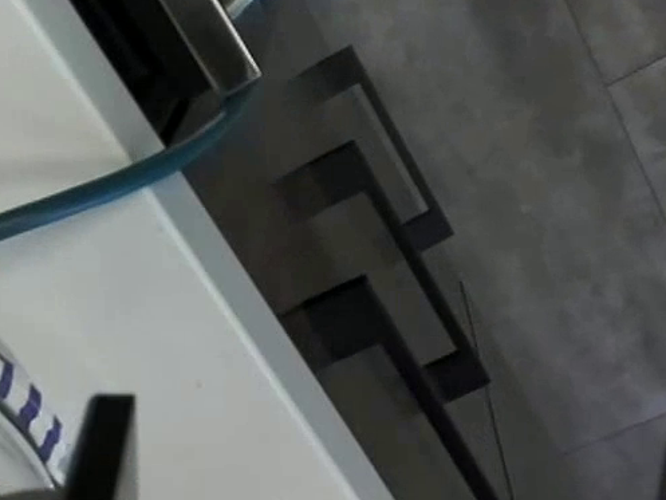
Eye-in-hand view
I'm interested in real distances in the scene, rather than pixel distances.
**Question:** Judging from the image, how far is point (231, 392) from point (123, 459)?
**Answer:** approximately 235 mm

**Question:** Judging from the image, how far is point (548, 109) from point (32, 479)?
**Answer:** approximately 985 mm

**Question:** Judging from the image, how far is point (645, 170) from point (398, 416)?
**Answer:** approximately 836 mm

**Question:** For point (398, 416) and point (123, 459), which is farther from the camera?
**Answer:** point (398, 416)

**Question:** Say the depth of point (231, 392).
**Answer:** approximately 365 mm

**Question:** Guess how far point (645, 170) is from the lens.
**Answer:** approximately 1252 mm

